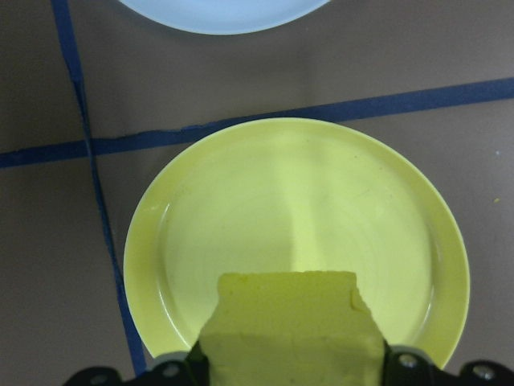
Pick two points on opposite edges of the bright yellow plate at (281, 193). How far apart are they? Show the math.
Physical span: about 19.7 cm
Edge pixels: (128, 233), (462, 245)
Span in pixels = sqrt((462 - 128)^2 + (245 - 233)^2) = 334 px
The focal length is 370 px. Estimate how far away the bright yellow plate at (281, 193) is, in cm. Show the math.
Depth = focal length * physical span / span in pixels = 370 * 19.7 / 334 = 21.8 cm
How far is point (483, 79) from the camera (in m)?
0.20
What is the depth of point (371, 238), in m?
0.22
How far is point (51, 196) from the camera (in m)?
0.25
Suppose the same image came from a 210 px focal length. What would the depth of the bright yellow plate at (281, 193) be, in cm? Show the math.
Depth = focal length * physical span / span in pixels = 210 * 19.7 / 334 = 12.4 cm
